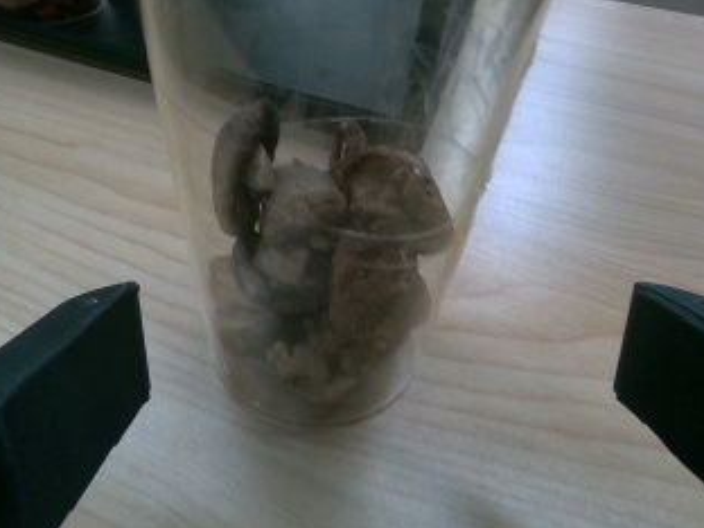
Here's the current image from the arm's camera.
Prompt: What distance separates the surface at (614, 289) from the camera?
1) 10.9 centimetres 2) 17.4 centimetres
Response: 2

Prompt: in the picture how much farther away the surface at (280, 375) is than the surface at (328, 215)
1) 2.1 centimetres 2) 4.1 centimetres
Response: 1

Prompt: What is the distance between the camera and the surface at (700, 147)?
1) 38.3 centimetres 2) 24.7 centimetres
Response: 2

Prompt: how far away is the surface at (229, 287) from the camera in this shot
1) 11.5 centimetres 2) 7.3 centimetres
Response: 1

